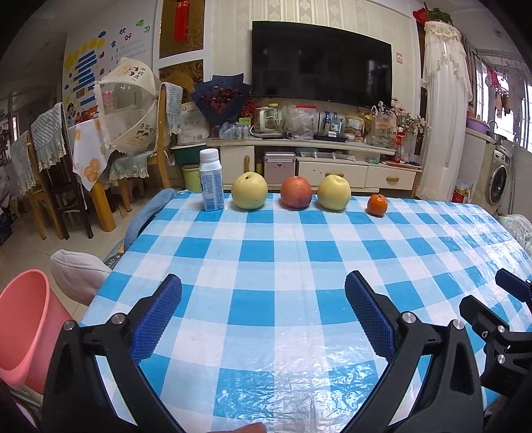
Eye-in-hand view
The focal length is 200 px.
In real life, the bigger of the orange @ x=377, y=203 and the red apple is the red apple.
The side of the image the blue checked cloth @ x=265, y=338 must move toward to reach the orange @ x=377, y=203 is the right.
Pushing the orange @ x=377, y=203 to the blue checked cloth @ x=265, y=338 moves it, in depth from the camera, closer
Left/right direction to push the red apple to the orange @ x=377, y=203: right.
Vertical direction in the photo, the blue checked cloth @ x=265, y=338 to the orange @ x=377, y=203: up.
